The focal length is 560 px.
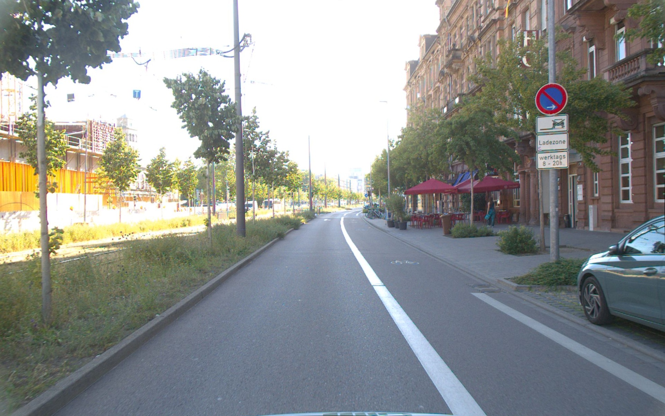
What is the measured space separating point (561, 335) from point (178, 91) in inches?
489

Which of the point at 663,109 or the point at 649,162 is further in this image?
the point at 649,162

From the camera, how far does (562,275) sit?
10.5 meters

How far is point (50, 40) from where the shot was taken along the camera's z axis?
6.24 m

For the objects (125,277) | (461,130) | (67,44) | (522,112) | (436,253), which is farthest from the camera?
(461,130)

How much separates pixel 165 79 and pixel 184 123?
1.29 meters

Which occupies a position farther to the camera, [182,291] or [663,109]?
[663,109]

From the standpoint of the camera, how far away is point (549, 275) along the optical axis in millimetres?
10572

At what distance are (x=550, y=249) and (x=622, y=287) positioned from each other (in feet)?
36.7

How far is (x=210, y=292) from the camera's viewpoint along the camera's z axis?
9.75m

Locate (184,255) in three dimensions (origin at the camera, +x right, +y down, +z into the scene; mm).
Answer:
(-3938, 1235, 14312)

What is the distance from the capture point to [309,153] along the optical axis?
70339mm

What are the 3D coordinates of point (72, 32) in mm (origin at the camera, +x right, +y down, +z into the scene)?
(-3012, -1862, 6347)

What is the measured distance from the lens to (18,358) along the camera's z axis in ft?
17.8

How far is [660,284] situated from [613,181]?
17.9 metres

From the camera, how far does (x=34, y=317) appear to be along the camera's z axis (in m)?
7.05

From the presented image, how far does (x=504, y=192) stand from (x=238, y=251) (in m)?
23.2

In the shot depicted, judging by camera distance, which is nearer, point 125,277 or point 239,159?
point 125,277

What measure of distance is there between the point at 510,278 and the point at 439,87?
151 ft

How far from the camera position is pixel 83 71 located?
686 centimetres

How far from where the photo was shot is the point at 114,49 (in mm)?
6738

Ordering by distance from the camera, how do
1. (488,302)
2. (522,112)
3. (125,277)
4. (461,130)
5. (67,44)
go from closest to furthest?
(67,44) → (488,302) → (125,277) → (522,112) → (461,130)

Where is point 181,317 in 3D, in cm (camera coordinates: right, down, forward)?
(-216, 148, 774)
